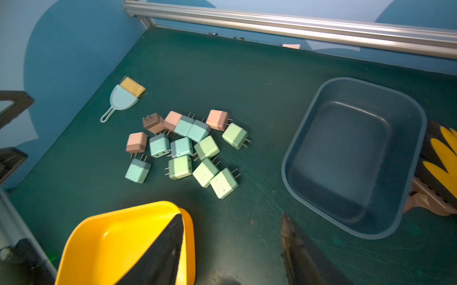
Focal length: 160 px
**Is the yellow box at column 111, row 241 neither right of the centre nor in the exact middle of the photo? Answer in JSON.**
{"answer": "yes"}

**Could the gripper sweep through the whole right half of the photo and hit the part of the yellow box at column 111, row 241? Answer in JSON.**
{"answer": "no"}

